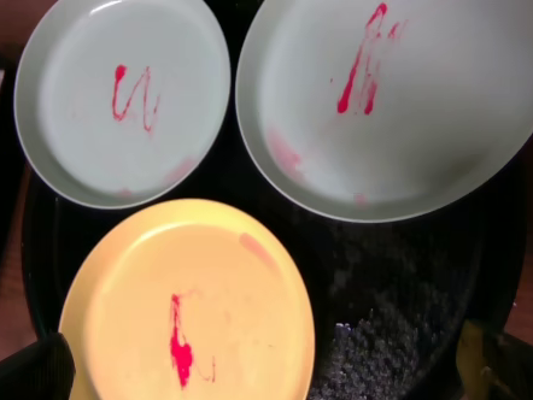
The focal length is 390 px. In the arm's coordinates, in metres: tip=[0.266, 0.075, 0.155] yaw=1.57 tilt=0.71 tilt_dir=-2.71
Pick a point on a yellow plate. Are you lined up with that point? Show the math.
Yellow plate: pixel (192, 319)
Where the gripper would land if it went straight down: (341, 321)
Error right in the image ≈ -0.098 m
Error up in the image ≈ -0.001 m
Image right, in the arm's axes = (cos(yaw), sin(yaw)) = (cos(1.57), sin(1.57)) = (0.001, 1.000)
Image up, in the arm's axes = (-sin(yaw), cos(yaw)) = (-1.000, 0.001)
Move = error right * image right + error up * image up = -0.098 * (0.001, 1.000) + (-0.001) * (-1.000, 0.001) = (0.001, -0.098) m
New position = tip + move = (0.266, 0.075) + (0.001, -0.098) = (0.267, -0.023) m
Length of the move = sqrt(0.001^2 + (-0.098)^2) = 0.098 m
Lined up (within 0.02 m)? 0.098 >= 0.02, so no
